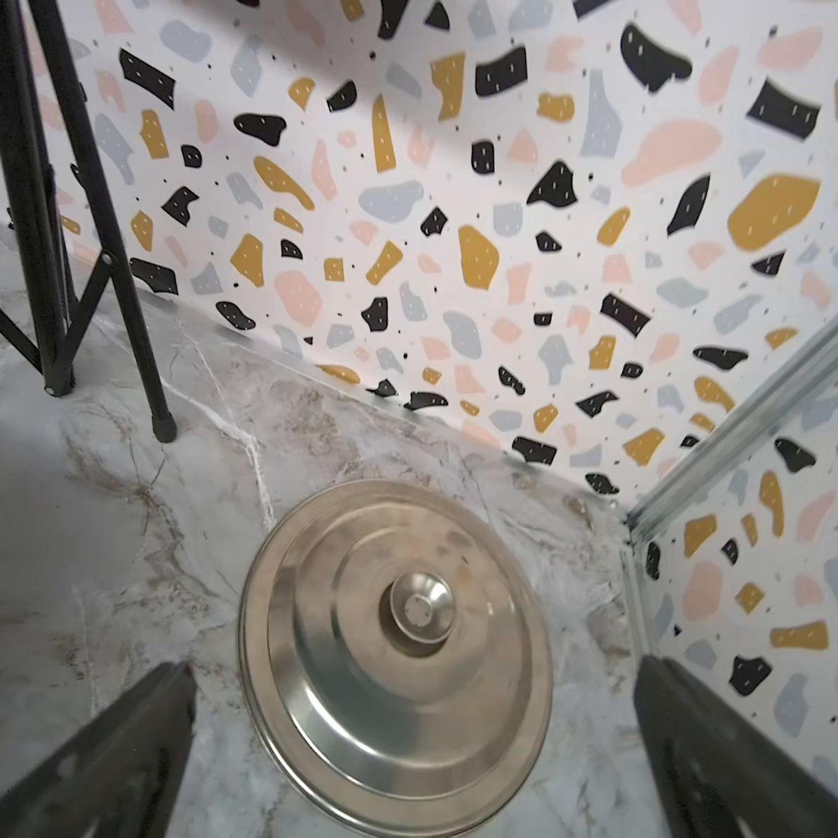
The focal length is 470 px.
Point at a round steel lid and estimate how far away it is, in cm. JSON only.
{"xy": [397, 667], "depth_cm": 34.8}
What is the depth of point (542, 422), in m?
0.569
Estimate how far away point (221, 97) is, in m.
0.431
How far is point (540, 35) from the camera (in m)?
0.368
